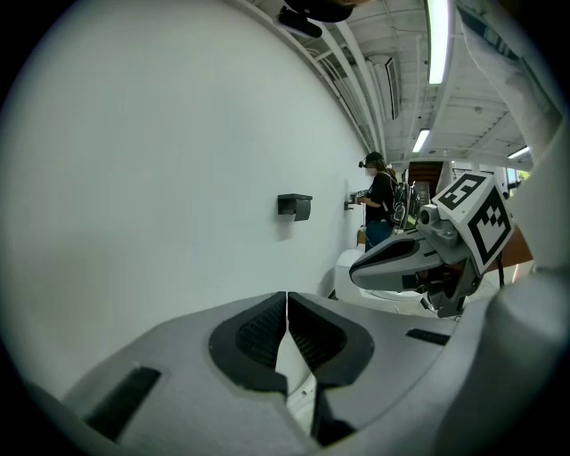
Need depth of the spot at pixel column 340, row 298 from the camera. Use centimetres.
104.6 centimetres
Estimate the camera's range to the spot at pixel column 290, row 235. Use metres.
0.779 metres
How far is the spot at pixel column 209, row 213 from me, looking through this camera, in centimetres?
43.2 centimetres
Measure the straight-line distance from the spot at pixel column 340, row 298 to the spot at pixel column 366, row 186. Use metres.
2.782 metres
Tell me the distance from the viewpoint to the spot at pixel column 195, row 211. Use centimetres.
39.5 centimetres
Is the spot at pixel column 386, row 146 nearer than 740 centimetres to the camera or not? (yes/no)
yes
